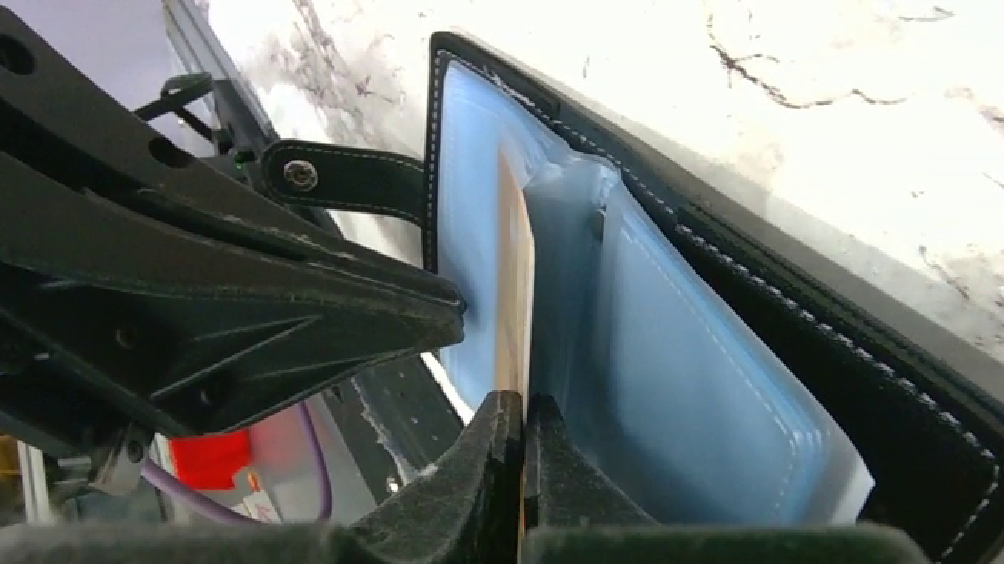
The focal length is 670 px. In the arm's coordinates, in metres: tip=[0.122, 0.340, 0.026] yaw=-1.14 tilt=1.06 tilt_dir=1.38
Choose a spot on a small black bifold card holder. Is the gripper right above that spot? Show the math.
Small black bifold card holder: at (961, 464)
Where the gripper would land: (583, 389)
Offset right in the picture ~ 0.085 m
Offset up in the picture ~ 0.025 m, ignoring height (the point only appears below the landing spot because of the viewpoint)
Picture right, in the arm's axes = (cos(yaw), sin(yaw)) = (cos(-1.14), sin(-1.14)) = (0.418, -0.909)
Picture up, in the arm's axes = (-sin(yaw), cos(yaw)) = (0.909, 0.418)
Move = offset right * picture right + offset up * picture up = 0.085 * (0.418, -0.909) + 0.025 * (0.909, 0.418) = (0.058, -0.067) m
Goal = tip + move = (0.122, 0.340) + (0.058, -0.067) = (0.180, 0.273) m
Distance to move = sqrt(0.058**2 + (-0.067)**2) = 0.089 m
Lined up (within 0.02 m)? 0.089 >= 0.02, so no
